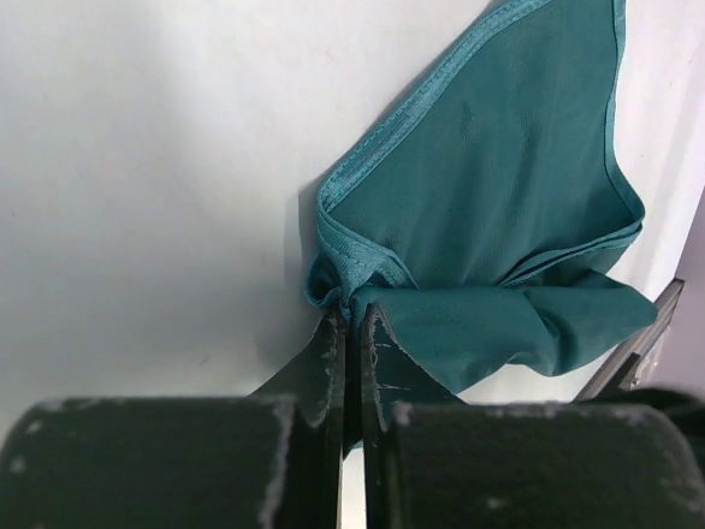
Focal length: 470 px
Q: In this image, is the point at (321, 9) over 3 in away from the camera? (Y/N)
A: Y.
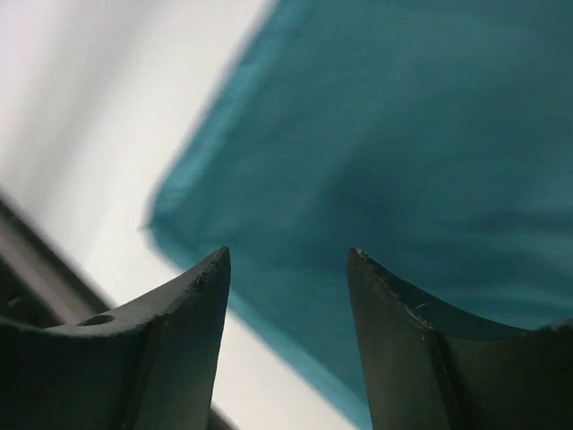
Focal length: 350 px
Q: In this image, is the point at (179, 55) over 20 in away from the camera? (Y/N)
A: N.
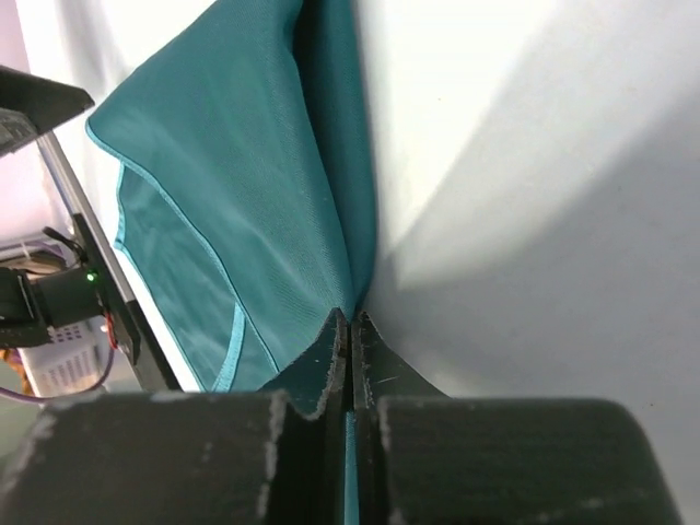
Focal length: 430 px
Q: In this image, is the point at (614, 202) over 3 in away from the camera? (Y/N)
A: Y.
